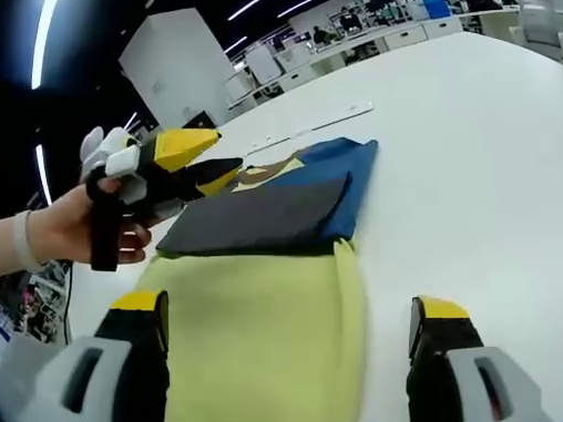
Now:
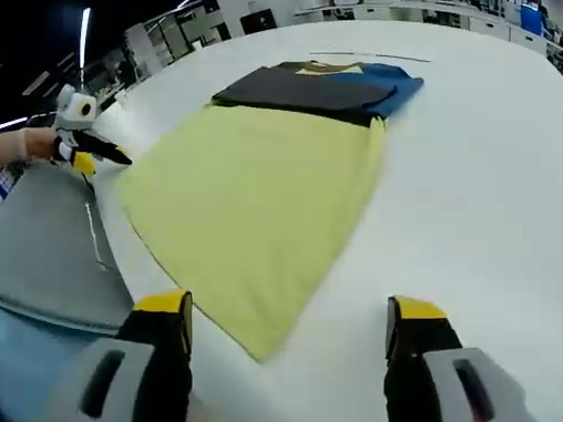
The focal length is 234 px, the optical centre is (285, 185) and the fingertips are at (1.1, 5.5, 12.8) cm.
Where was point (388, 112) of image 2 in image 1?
[351, 226]
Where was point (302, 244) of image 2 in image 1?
out of view
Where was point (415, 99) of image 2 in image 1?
[375, 177]
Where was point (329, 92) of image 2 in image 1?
[275, 213]
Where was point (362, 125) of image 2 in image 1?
[326, 254]
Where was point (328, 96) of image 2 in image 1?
[275, 221]
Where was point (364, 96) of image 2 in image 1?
[315, 208]
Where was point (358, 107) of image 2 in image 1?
[313, 230]
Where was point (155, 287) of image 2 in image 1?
out of view
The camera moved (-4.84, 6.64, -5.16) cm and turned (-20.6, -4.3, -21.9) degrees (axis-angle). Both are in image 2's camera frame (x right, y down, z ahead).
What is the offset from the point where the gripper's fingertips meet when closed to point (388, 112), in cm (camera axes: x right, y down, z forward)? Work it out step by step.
Match in image 1: (351, 226)
Lens distortion: too large to triangulate
Depth ≈ 22.8 cm
Right of the camera ≈ 11.1 cm
Down from the camera ≈ -8.0 cm
Offset = (right, down, depth) − fingertips = (11.1, -8.0, 22.8) − (1.1, 5.5, 12.8) = (10.0, -13.5, 10.0) cm
If I closed now, would that point be between the fingertips? no
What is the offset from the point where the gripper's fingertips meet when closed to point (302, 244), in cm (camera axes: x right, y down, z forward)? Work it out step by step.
Match in image 1: out of view, so can't triangulate
Depth ≈ 15.8 cm
Right of the camera = (x − centre x) × depth / focal length = (302 − 285) × 15.8 / 234 = 1.1 cm
Down from the camera = (y − centre y) × depth / focal length = (244 − 185) × 15.8 / 234 = 4.0 cm
Offset = (right, down, depth) − fingertips = (1.1, 4.0, 15.8) − (1.1, 5.5, 12.8) = (0.0, -1.5, 3.0) cm
If I closed now, would that point be between the fingertips? no
